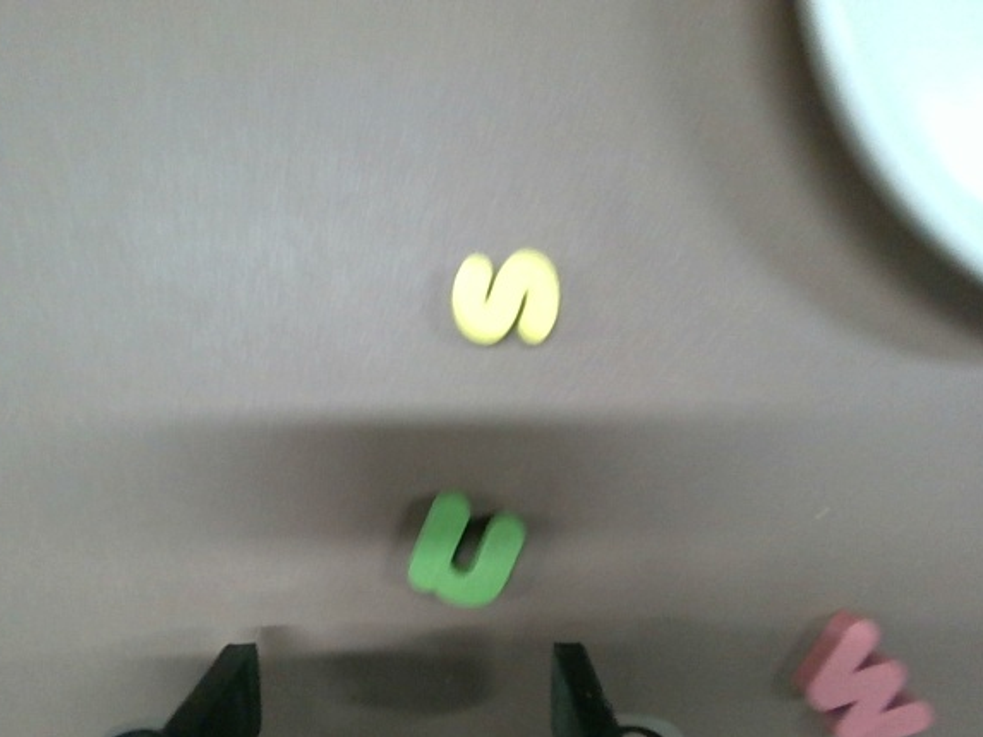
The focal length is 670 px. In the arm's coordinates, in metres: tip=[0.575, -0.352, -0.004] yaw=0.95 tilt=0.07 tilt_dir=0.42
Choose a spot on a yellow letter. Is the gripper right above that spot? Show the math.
Yellow letter: pixel (522, 295)
Going straight down, the gripper lands at: (404, 661)
Gap right in the image ≈ 0.029 m
Gap up in the image ≈ 0.091 m
Image right, in the arm's axes = (cos(yaw), sin(yaw)) = (cos(0.95), sin(0.95)) = (0.582, 0.813)
Image up, in the arm's axes = (-sin(yaw), cos(yaw)) = (-0.813, 0.582)
Move = gap right · image right + gap up · image up = 0.029 · (0.582, 0.813) + 0.091 · (-0.813, 0.582) = (-0.057, 0.077) m
Target = tip + move = (0.575, -0.352) + (-0.057, 0.077) = (0.518, -0.275) m
Length of the move = √((-0.057)² + 0.077²) = 0.096 m
Lined up (within 0.02 m)? 0.096 ≥ 0.02, so no
